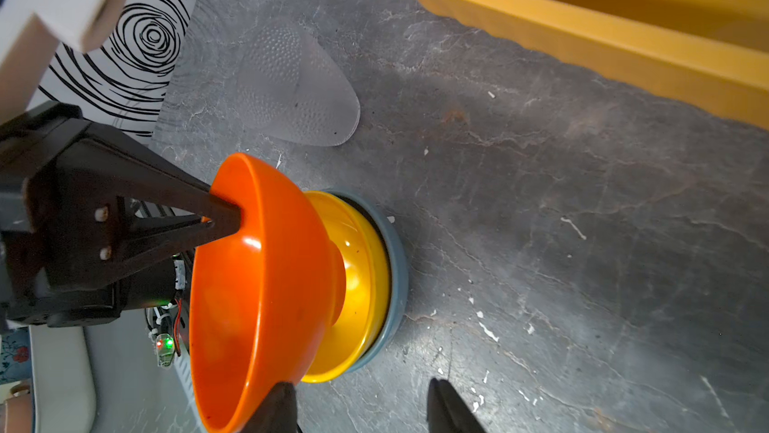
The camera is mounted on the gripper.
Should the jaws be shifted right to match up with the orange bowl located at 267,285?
no
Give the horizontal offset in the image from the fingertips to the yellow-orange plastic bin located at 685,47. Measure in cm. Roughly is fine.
right by 10cm
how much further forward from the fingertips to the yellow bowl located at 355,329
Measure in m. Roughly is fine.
0.06m
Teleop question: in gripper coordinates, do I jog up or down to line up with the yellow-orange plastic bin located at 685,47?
up
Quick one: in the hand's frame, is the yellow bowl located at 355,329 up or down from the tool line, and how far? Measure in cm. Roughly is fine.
down by 4cm
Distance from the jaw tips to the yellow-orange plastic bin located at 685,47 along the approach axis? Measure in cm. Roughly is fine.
4cm
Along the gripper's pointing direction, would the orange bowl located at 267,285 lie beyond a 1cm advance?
yes
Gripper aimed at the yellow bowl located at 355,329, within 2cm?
no
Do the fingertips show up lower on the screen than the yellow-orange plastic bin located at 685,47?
yes
